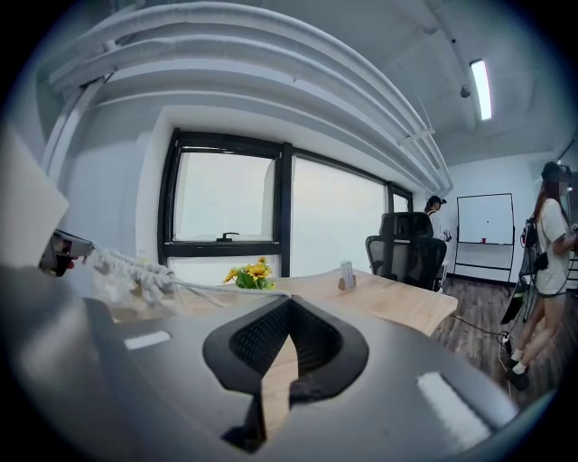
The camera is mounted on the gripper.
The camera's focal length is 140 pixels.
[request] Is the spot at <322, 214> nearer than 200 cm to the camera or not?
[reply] Yes.
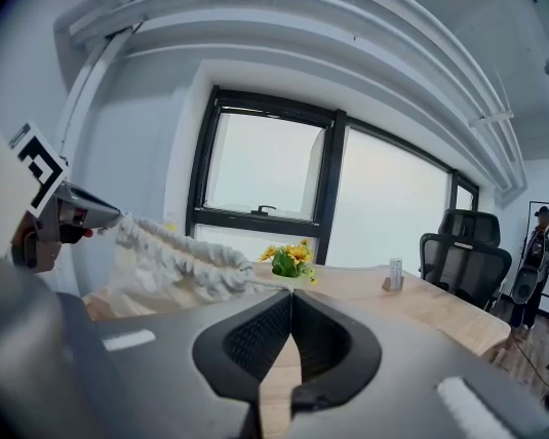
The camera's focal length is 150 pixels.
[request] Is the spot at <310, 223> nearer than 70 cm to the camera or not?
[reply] No.
